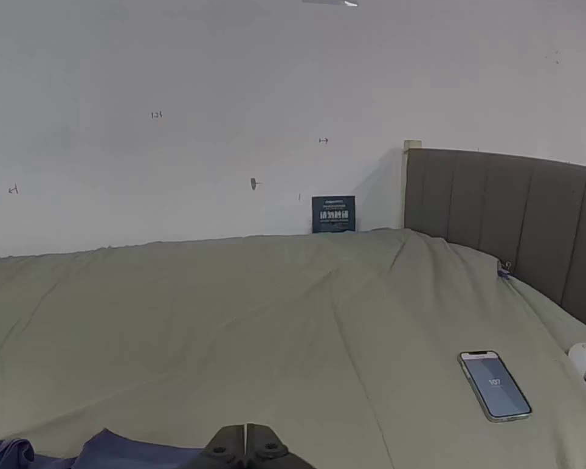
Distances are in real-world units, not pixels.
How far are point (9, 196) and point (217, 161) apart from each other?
0.890 metres

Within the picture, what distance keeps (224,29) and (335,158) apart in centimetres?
65.0

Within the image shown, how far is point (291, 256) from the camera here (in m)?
0.960

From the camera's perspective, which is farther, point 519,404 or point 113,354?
point 113,354

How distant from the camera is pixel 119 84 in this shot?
3.647ft

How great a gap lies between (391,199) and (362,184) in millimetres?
142

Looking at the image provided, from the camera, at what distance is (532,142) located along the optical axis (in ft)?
4.865

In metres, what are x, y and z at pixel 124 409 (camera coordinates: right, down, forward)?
(-0.210, 0.217, 0.360)

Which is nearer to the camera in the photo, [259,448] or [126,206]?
[259,448]

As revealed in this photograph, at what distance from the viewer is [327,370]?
0.466 meters

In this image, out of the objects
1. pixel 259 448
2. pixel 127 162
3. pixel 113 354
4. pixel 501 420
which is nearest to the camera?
pixel 259 448

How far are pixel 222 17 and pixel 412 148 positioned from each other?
0.859m

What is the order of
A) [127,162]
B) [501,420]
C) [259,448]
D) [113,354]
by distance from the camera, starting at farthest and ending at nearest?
[127,162] → [113,354] → [501,420] → [259,448]

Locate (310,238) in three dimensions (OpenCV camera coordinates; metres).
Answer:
(0.062, 0.014, 1.180)

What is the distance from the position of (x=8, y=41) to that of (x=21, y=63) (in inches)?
5.69

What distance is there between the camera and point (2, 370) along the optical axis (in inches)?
15.41

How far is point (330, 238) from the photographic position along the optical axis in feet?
3.835

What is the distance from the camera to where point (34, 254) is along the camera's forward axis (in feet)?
3.830

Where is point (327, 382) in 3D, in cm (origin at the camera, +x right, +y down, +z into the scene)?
(5.1, 19.7, 43.7)

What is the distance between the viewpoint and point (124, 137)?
1.161 m

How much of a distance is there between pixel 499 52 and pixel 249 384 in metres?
1.769

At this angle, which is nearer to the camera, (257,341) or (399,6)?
(257,341)

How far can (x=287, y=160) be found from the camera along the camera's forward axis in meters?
1.301
